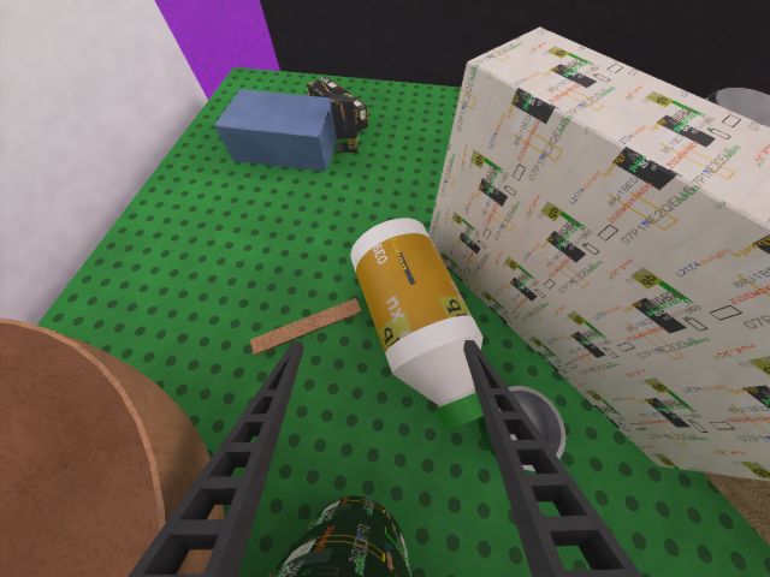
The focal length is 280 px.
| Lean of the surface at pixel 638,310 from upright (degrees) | 0 |
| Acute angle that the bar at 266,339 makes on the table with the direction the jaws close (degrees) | 23 |
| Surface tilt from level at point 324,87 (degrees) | 0 |
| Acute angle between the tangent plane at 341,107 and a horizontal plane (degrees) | 89 |
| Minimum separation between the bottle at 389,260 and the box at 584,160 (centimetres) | 1.1 |
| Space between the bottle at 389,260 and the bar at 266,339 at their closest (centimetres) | 1.5 |
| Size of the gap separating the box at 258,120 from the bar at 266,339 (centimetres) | 16.7 |
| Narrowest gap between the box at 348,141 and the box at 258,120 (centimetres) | 0.5 |
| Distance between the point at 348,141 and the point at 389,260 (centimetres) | 20.5 |
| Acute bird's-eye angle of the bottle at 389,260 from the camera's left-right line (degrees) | 70 |
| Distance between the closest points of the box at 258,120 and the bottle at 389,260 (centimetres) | 14.5 |
